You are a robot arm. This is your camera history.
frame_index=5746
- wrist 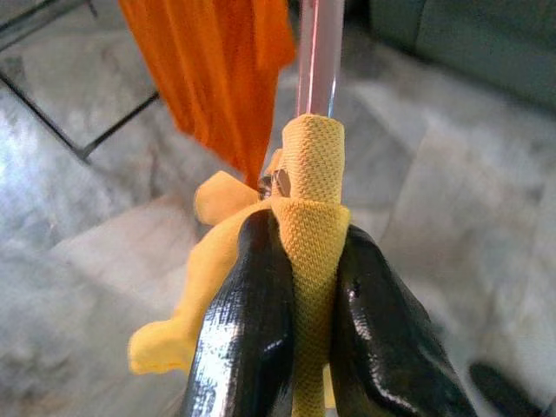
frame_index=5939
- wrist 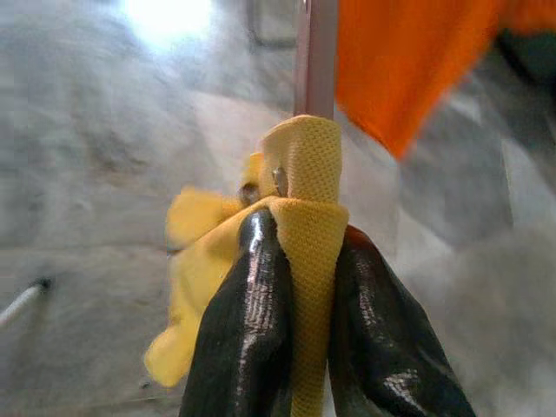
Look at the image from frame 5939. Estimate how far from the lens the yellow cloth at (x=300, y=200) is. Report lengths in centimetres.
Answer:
7.3 centimeters
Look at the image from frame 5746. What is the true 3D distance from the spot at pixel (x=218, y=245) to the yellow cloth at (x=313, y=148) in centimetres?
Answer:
5.6 centimeters
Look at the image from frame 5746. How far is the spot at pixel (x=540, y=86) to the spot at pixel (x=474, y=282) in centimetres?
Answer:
56.0 centimeters
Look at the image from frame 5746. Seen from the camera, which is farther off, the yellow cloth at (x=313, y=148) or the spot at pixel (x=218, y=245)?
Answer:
the spot at pixel (x=218, y=245)
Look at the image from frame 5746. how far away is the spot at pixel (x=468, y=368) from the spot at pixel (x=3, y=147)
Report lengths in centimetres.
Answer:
131.9 centimeters
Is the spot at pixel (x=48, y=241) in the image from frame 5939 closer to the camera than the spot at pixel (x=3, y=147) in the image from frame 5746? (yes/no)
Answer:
yes
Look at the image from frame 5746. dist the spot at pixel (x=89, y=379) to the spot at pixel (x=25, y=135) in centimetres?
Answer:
75.0 centimeters
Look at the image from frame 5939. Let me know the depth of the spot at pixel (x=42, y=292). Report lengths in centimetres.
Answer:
69.5 centimeters
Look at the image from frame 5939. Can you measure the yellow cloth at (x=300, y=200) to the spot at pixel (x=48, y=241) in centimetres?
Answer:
87.7 centimeters
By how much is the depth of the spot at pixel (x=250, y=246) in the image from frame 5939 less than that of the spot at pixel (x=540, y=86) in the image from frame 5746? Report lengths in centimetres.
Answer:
84.0 centimeters
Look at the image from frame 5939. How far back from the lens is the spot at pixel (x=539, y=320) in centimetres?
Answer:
82.7 centimeters
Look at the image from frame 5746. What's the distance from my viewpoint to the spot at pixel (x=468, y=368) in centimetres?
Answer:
68.2 centimeters
